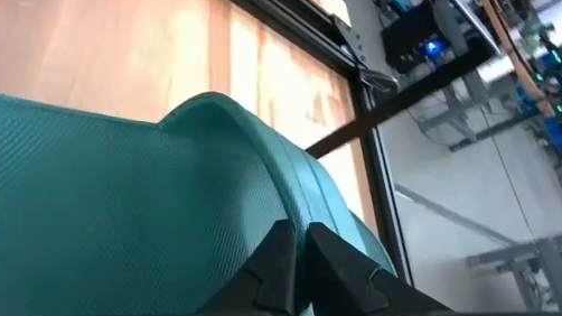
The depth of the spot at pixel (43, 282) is 0.11 m.
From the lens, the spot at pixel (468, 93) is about 3.07 m away.
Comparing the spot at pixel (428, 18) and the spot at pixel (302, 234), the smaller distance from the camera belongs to the spot at pixel (302, 234).
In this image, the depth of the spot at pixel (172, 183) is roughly 0.15 m.
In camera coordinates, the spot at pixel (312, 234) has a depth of 0.09 m.
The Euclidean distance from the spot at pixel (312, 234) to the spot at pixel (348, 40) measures 0.43 m.
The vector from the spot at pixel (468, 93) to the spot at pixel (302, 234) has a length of 3.40 m.
